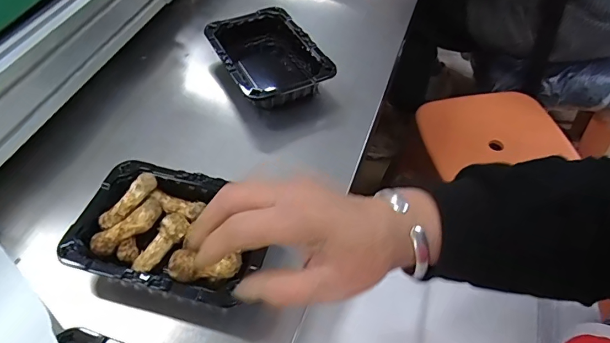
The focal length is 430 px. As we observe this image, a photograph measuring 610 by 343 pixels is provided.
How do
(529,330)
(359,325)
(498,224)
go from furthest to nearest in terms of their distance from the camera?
(359,325) > (529,330) > (498,224)

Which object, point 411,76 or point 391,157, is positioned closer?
point 391,157

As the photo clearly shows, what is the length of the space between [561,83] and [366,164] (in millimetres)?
495

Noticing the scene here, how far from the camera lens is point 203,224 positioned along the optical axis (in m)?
0.277

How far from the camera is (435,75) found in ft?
4.268

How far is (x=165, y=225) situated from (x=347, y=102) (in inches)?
11.34

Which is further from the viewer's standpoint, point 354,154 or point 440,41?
point 440,41

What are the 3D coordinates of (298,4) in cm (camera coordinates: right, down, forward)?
(-1.1, -30.3, 77.1)

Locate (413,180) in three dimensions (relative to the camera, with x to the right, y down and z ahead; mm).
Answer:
(291, 24, 1144)

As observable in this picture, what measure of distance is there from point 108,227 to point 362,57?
0.490 meters

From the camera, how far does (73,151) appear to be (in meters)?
0.540

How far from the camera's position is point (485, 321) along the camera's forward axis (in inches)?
15.19

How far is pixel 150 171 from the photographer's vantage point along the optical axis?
45.1 cm

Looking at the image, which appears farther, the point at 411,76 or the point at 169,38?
the point at 411,76

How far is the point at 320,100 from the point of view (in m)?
0.567

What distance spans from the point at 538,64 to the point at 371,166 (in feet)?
1.532

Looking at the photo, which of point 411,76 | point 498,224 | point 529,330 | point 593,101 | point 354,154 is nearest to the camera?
point 498,224

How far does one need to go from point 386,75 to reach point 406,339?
0.343m

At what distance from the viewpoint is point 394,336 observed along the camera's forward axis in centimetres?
40.1

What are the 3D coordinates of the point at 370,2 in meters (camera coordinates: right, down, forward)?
(0.118, -0.302, 0.761)

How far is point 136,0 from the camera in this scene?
599 millimetres

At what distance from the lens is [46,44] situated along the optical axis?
1.619ft

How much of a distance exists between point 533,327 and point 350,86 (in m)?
0.375
